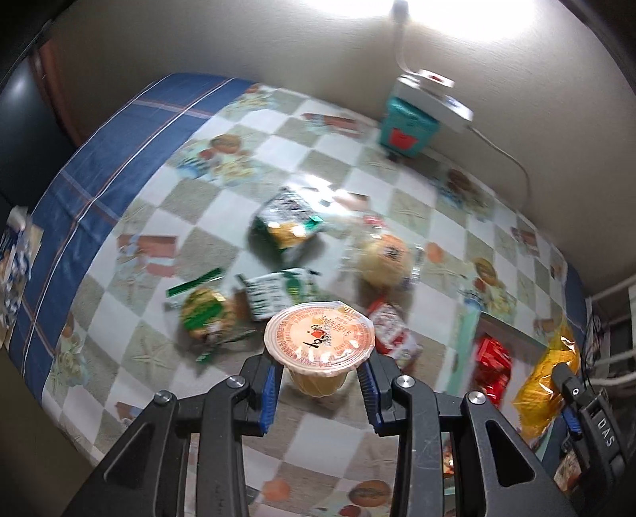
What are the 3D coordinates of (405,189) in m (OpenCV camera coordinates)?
(0.131, -0.104, 0.341)

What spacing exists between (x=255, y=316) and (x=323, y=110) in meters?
0.369

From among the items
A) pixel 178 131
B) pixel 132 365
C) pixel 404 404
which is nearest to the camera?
pixel 404 404

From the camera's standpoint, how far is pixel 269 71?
37.6 cm

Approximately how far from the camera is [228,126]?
1.105 ft

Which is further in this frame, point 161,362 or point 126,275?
point 126,275

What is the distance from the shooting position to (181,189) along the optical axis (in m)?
0.279

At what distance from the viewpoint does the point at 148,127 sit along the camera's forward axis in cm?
32.0

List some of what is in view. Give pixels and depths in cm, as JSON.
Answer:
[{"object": "round green-wrapped snack", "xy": [205, 312], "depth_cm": 20.9}, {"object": "jelly cup", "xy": [319, 339], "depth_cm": 9.6}, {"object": "teal box", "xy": [408, 127], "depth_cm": 31.6}, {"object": "tray", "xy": [464, 338], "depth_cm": 24.7}, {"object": "bun", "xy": [384, 257], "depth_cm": 23.5}, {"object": "red packet", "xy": [392, 332], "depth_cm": 22.8}]

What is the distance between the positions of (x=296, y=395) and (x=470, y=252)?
0.309m

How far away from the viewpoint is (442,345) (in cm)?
25.7

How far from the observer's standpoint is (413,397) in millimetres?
61

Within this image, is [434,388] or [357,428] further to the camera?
[434,388]

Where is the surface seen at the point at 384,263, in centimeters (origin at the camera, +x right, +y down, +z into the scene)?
(6.5, 0.5, 23.6)

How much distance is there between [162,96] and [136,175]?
9.86 inches

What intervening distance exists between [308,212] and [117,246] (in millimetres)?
247

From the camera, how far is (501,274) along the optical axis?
31.8cm

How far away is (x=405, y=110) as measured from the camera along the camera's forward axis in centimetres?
29.6
